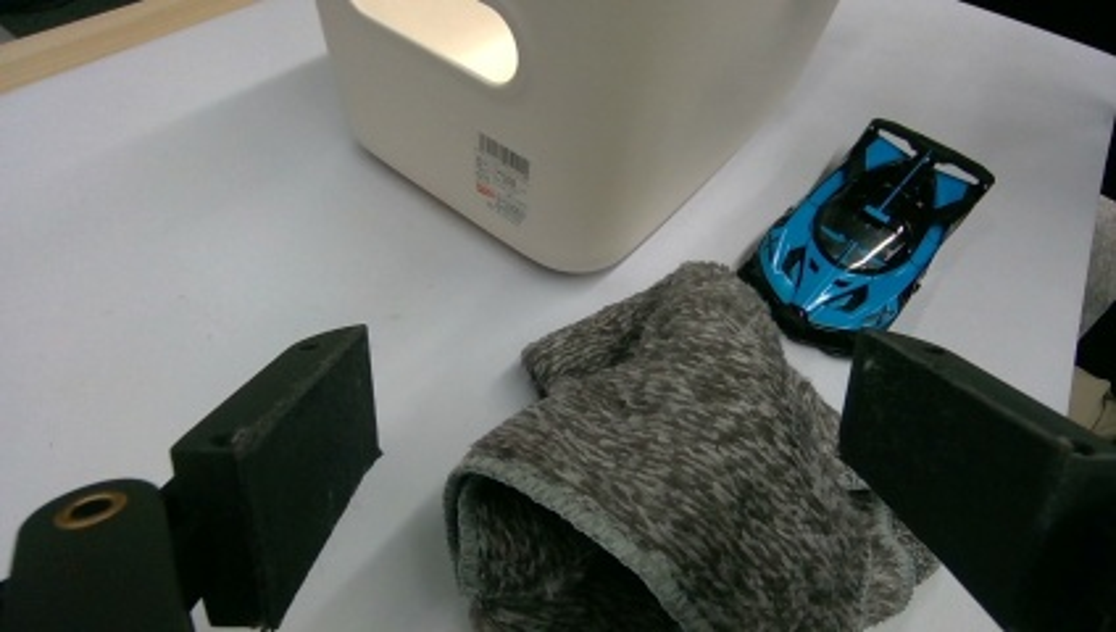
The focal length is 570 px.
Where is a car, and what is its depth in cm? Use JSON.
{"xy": [835, 267], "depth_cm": 25.5}
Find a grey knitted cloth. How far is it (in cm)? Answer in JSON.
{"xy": [661, 506], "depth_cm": 11.9}
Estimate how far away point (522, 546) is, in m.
0.14
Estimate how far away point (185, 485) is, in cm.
6.3
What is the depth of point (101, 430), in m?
0.20
